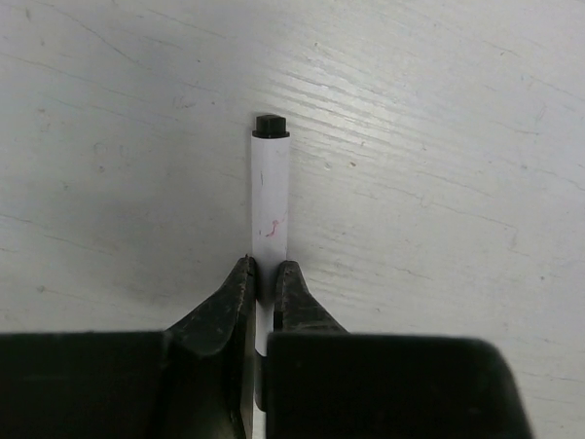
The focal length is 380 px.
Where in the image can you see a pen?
(270, 189)

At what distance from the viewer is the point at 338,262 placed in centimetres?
15.6

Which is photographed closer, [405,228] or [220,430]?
[220,430]

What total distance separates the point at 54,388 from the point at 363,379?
0.03 meters

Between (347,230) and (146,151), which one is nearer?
(146,151)

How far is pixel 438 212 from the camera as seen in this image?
0.509ft

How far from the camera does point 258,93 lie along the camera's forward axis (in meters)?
0.13

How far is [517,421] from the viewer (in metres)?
0.03

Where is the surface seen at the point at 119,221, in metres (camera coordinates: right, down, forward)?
(-0.064, 0.001, 0.139)

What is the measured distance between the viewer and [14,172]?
12.8 centimetres

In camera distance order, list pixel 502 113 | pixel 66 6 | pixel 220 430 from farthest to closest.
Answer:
pixel 502 113 > pixel 66 6 > pixel 220 430

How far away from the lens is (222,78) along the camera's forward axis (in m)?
0.13

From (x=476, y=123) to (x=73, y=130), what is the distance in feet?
0.47

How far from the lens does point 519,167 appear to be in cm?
15.4

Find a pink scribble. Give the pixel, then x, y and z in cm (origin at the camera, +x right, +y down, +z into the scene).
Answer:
[274, 225], at (-0.7, 0.2, 14.2)

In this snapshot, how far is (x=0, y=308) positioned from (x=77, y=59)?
98 millimetres

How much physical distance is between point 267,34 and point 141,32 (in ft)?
0.13

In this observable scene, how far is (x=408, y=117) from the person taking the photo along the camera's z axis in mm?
141

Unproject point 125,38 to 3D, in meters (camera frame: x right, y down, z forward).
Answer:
(-0.053, -0.057, 0.120)
